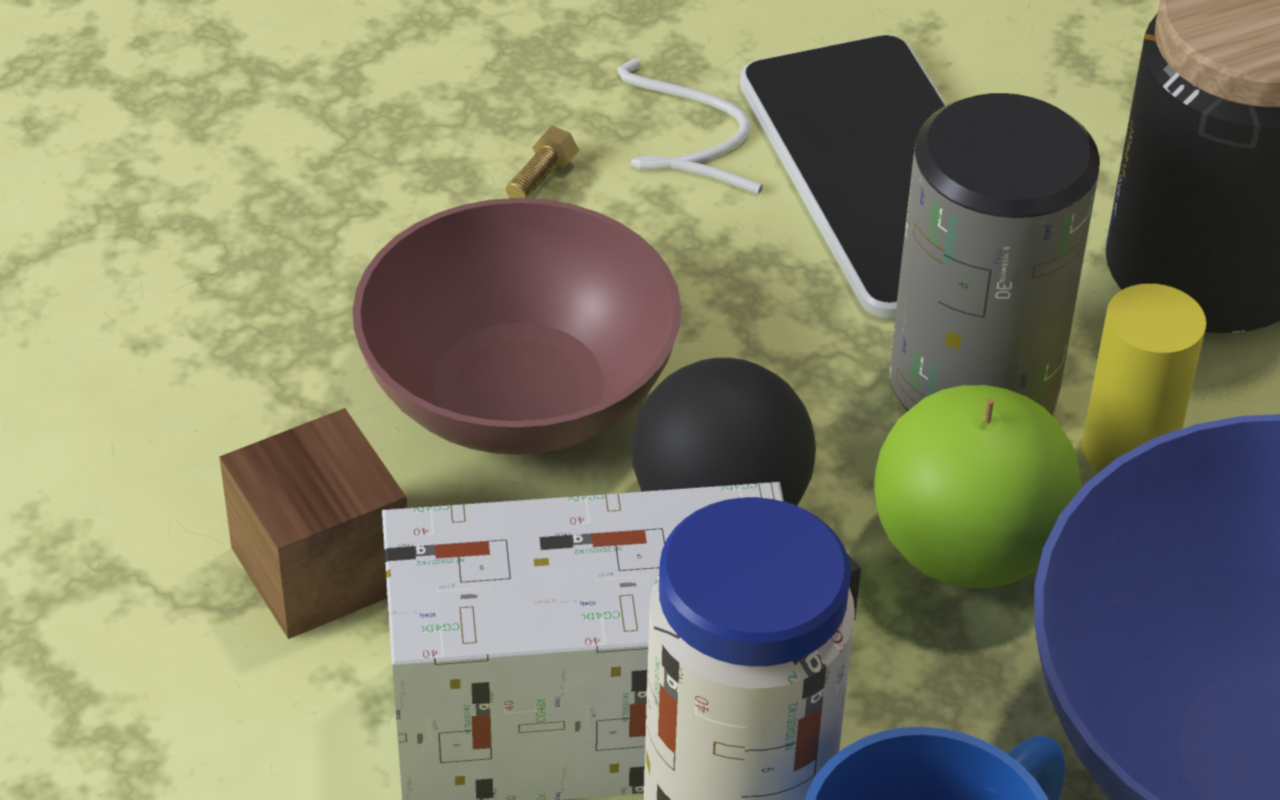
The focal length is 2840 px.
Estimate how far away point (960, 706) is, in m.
0.989
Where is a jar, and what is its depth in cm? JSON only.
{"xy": [746, 653], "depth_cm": 81.6}
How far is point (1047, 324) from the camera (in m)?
1.037
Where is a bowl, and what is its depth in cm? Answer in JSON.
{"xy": [517, 323], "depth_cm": 111.0}
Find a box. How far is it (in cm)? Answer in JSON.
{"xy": [528, 641], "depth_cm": 90.2}
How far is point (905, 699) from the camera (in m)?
0.991
